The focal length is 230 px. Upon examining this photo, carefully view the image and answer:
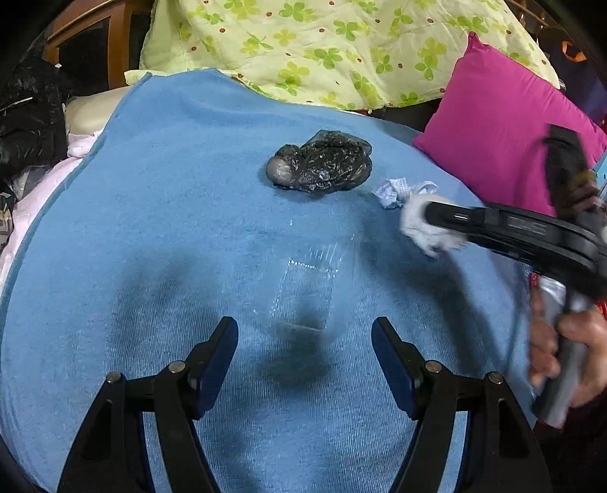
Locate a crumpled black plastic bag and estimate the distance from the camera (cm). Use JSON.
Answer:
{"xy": [323, 161], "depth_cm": 22.1}

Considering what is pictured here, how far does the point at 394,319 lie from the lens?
17.5 centimetres

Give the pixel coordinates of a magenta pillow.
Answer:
(505,125)

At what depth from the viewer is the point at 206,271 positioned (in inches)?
6.90

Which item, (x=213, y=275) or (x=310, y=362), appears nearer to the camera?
(x=310, y=362)

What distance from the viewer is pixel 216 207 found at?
8.60 inches

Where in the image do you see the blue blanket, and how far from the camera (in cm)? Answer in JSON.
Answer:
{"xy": [171, 212], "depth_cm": 20.5}

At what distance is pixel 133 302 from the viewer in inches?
5.71

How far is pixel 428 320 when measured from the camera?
0.179 m

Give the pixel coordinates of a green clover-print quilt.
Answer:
[334, 46]

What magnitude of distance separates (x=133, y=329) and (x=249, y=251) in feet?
0.381

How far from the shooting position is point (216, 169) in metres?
0.258

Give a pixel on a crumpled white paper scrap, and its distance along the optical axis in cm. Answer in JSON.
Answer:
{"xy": [395, 192], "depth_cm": 23.3}

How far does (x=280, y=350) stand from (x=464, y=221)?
0.522 ft

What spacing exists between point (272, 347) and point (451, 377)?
4.51 inches

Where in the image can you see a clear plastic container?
(307, 288)

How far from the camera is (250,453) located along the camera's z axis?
10.4cm

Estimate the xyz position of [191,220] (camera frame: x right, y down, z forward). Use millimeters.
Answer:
(-108, -37, 203)

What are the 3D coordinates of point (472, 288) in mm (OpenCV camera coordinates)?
(194, 33, 214)

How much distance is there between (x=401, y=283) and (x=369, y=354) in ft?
0.249

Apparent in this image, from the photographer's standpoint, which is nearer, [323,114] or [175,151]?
[175,151]

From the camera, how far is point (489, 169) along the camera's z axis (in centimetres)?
31.8

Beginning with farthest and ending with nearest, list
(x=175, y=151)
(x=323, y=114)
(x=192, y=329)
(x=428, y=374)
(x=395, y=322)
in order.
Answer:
(x=323, y=114) > (x=175, y=151) > (x=395, y=322) > (x=192, y=329) > (x=428, y=374)
